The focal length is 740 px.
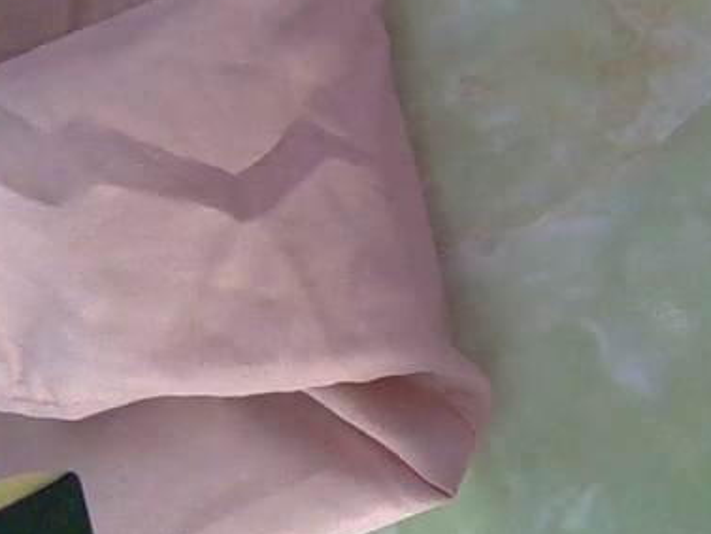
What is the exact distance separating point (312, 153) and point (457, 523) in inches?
4.59

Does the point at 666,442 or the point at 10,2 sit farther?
the point at 10,2

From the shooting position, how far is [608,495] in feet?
0.679

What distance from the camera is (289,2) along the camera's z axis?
218 millimetres

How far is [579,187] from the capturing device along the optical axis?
0.710 feet

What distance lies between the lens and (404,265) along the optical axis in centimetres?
20.9

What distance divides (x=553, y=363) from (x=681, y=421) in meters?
0.039

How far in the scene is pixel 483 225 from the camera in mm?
225

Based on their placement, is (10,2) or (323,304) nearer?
(323,304)

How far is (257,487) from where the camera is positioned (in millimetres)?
211

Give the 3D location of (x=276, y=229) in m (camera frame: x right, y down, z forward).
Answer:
(-0.021, -0.010, 0.201)

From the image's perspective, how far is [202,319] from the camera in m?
0.195

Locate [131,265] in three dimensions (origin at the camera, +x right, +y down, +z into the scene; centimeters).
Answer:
(-5.5, -0.1, 18.9)

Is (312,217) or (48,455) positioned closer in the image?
(312,217)

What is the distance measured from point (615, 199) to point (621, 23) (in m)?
0.056

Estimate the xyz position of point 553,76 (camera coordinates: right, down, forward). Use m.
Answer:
(0.062, -0.060, 0.222)

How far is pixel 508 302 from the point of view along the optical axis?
0.220m

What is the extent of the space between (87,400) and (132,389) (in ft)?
0.048

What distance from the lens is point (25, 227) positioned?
7.34 inches

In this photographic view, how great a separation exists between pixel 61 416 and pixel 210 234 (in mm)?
68

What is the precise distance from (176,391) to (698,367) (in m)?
0.144
